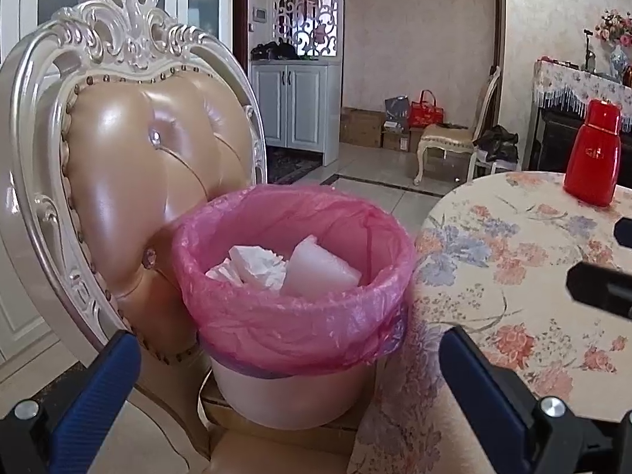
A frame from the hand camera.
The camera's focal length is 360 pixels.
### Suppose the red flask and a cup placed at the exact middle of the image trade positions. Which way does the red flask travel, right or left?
left

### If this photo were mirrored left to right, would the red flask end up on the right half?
no

